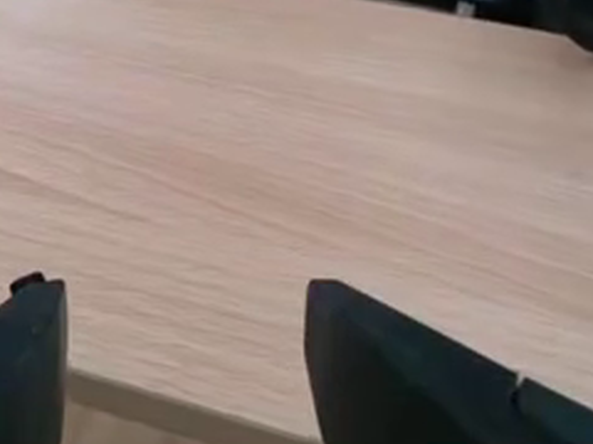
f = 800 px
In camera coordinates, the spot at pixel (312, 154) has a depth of 23.4 cm.
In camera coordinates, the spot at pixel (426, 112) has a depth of 26.0 cm.
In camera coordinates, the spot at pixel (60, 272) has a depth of 18.4 cm.
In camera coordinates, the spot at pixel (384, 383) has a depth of 8.5 cm.
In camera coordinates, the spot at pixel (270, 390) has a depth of 17.1 cm.
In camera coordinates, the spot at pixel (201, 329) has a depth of 18.0 cm.
